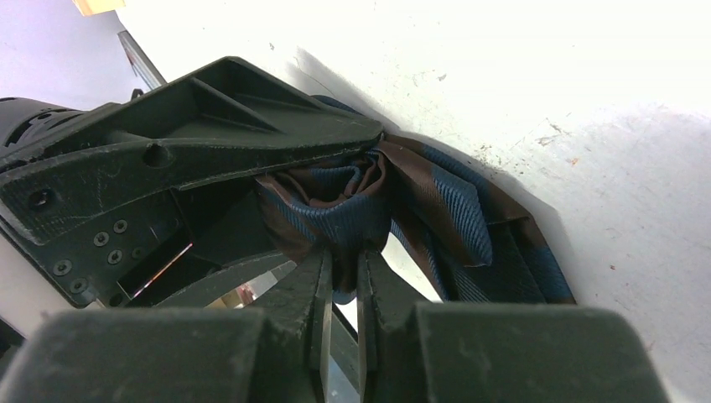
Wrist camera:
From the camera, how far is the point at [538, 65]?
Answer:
The camera is 8.8 cm from the point at [538, 65].
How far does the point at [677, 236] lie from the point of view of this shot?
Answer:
About 8.1 cm.
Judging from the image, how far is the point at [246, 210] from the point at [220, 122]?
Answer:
4.3 cm or so.
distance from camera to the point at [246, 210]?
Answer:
17.2 cm.
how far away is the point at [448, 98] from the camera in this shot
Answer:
Roughly 11.6 cm from the viewpoint.
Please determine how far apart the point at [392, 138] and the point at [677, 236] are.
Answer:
About 9.2 cm.
